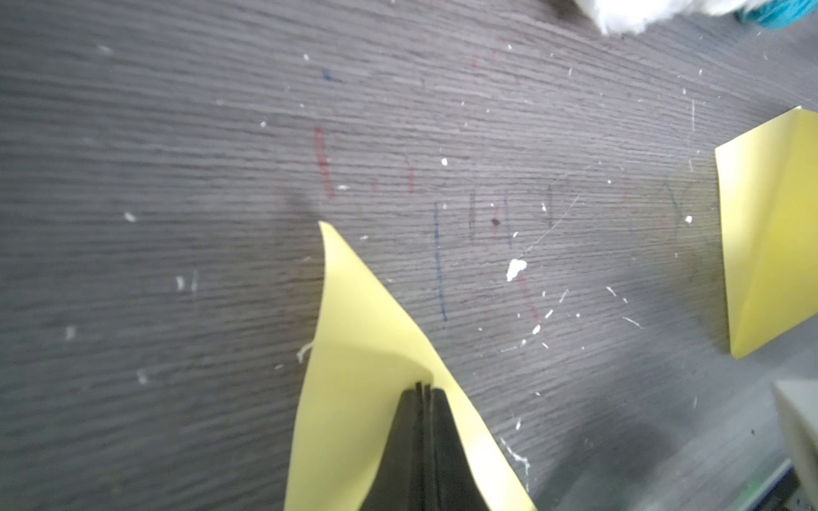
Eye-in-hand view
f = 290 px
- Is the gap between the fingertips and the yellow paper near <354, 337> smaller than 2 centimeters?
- No
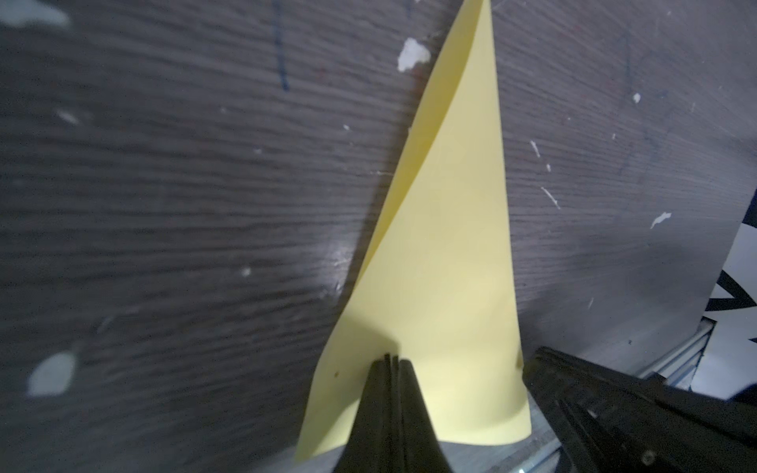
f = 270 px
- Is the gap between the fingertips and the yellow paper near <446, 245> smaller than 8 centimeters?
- Yes
